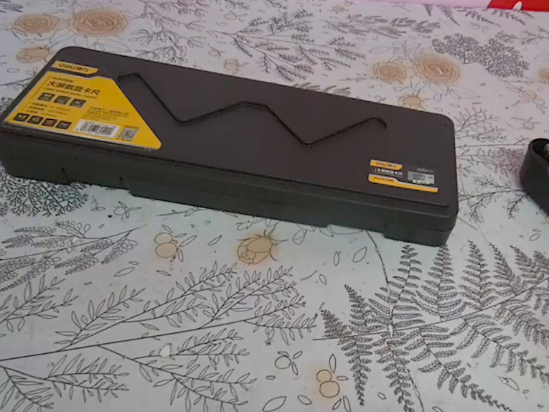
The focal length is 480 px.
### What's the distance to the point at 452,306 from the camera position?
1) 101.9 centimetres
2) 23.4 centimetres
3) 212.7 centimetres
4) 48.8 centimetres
2) 23.4 centimetres

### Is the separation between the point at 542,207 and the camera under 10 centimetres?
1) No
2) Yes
1) No

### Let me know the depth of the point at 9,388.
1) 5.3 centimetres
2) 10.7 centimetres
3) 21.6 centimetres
3) 21.6 centimetres

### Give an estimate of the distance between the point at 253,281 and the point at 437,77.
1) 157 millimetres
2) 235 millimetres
2) 235 millimetres

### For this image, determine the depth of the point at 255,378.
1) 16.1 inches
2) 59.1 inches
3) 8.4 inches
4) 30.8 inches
3) 8.4 inches

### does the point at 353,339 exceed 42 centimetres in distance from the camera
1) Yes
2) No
2) No

